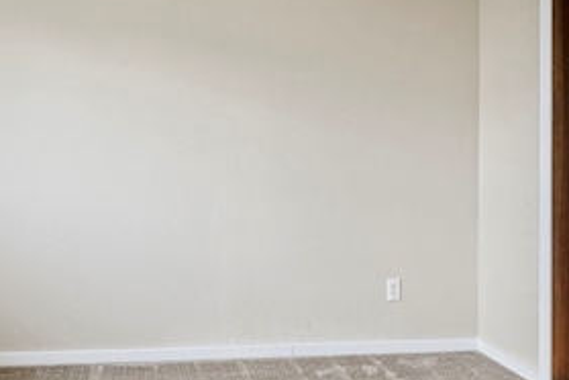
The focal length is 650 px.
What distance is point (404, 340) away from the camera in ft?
12.0

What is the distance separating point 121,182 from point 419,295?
1.69m

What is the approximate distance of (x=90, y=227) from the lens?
3.18m

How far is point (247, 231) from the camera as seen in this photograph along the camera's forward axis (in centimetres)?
341

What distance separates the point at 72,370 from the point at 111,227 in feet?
2.38

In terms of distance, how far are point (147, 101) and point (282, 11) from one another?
84cm

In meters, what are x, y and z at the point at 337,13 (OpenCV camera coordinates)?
(0.26, -0.92, 3.46)

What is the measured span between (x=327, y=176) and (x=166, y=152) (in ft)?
2.81

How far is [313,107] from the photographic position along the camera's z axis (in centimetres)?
346

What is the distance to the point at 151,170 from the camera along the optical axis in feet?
10.6

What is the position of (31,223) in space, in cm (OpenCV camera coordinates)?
(-127, 17, 310)

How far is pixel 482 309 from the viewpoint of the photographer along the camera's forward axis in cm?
374

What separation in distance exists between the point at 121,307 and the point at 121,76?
1.17m

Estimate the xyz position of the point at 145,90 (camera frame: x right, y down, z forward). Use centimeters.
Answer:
(-70, -50, 320)

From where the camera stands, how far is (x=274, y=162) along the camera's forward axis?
342 centimetres

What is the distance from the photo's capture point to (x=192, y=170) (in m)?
3.30

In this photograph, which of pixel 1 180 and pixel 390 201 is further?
pixel 390 201

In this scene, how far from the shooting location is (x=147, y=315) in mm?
3297

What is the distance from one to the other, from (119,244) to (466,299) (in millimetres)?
1884
